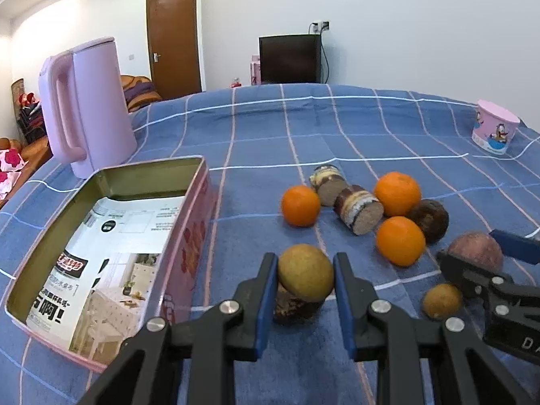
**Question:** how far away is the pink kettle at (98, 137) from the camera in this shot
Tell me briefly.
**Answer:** 27.1cm or so.

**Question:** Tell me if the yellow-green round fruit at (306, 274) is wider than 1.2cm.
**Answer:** Yes.

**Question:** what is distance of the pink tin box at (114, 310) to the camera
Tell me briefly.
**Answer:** About 12.7cm from the camera.

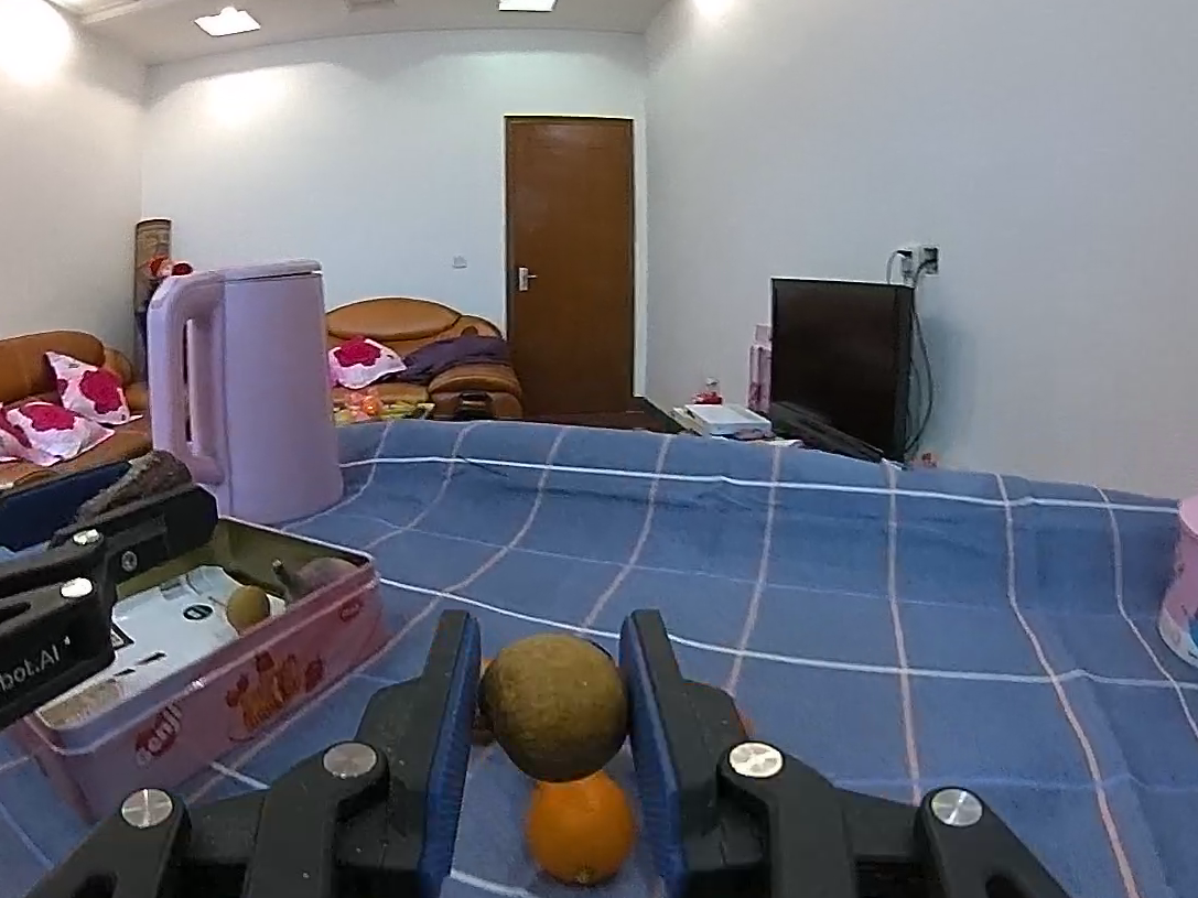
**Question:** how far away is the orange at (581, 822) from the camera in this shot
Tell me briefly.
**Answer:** 19.3cm or so.

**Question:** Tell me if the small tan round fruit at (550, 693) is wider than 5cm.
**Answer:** No.

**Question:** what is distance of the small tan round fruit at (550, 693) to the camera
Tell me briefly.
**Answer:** About 10.0cm from the camera.

